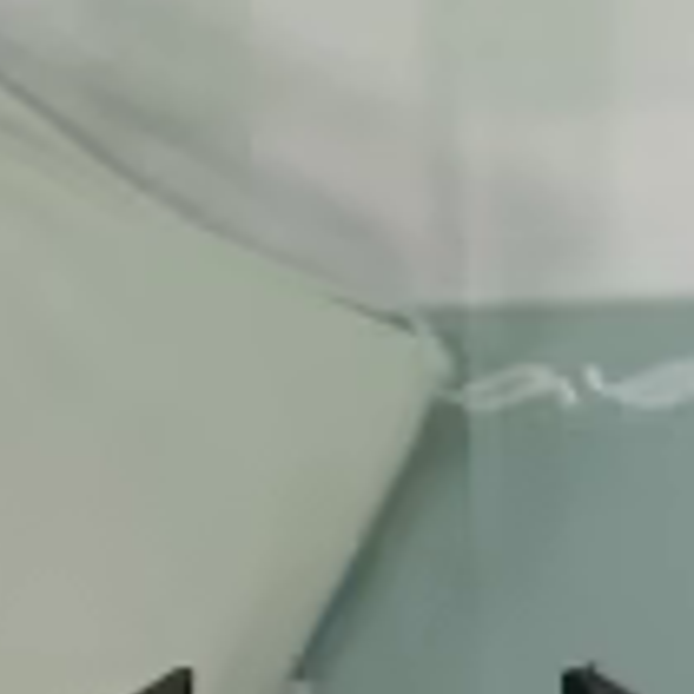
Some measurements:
**Quick check: how far is the spot at pixel 452,228 from the spot at pixel 228,62 in millimeters?**
64

**What's the as-the-crow-flies distance from the spot at pixel 347,624 to the spot at pixel 637,611 in millimeters?**
69

**Estimate how far from the lens the spot at pixel 161,320 is. Use millimeters.**
358

**Q: distance between the spot at pixel 95,499 and the spot at pixel 161,320 in millimeters?**
49

**From this vantage point, how far off is the spot at pixel 76,624 in millimeters?**
379

**the camera and the spot at pixel 95,499 less than 200 millimeters apart?**
No

